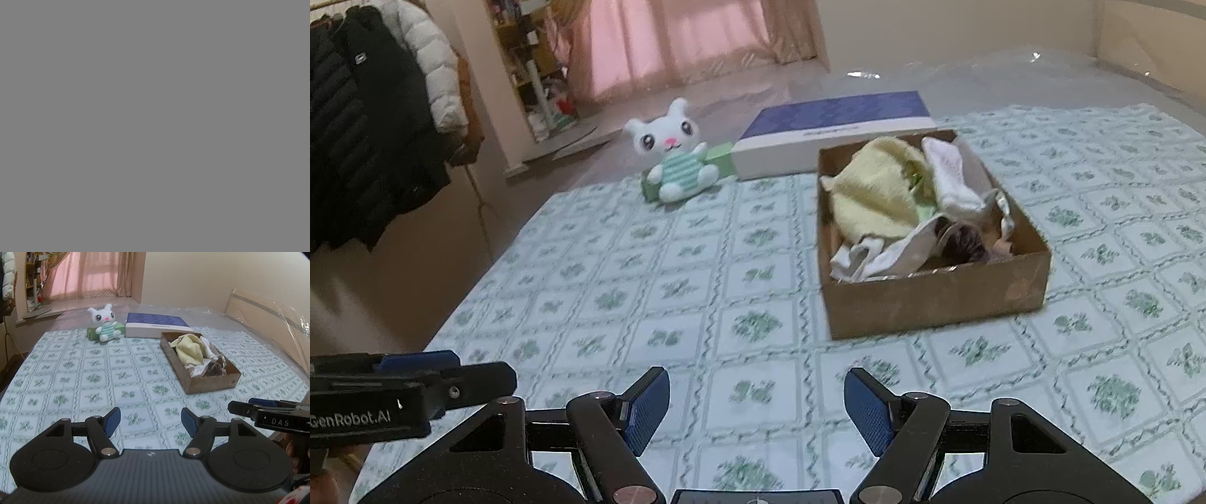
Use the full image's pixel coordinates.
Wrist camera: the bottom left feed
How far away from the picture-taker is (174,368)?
0.53 metres

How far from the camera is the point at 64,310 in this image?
1213mm

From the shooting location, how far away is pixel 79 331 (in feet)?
2.36

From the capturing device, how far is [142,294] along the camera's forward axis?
1.35 meters

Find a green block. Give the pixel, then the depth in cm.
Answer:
(91, 333), 64.1 cm

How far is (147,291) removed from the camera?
53.01 inches

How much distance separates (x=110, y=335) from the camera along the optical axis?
64.9 cm

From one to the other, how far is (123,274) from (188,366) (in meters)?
1.91

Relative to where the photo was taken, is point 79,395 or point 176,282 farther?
point 176,282

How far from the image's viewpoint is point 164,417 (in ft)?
1.18

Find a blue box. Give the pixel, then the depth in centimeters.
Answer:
(157, 326), 71.4 centimeters

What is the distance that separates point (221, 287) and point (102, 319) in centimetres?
170.2

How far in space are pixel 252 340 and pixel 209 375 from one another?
91.1cm

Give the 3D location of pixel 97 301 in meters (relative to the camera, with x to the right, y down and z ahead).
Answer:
(-0.663, -0.902, 1.534)

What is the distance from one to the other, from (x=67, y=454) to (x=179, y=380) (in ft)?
1.49

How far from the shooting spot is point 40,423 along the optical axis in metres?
0.28

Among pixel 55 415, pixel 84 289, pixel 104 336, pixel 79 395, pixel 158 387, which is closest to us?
pixel 55 415

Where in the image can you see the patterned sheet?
[77,378]

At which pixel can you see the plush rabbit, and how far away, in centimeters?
[104,324], 61.3 centimeters

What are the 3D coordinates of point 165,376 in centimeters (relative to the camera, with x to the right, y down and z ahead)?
(5.0, 0.7, 49.3)

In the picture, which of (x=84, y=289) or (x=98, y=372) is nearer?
(x=98, y=372)
